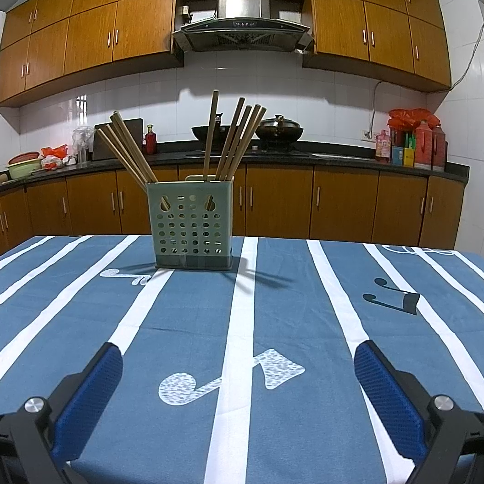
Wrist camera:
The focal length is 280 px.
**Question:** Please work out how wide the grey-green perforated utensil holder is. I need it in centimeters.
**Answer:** 13.0

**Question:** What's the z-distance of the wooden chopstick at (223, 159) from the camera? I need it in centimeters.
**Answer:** 37.2

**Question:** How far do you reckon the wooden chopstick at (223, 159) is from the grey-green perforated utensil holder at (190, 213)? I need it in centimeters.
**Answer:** 9.6

